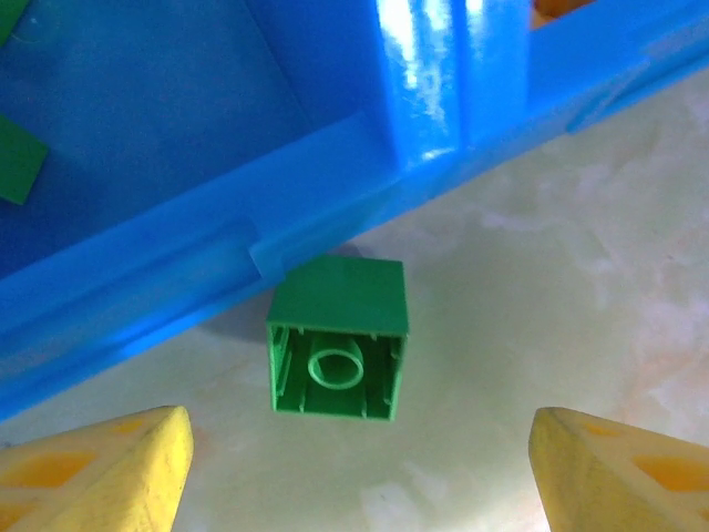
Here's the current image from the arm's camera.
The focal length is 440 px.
Does the green studded plastic brick at pixel <338, 318> have a width larger than 0.074m?
[A] No
[B] Yes
A
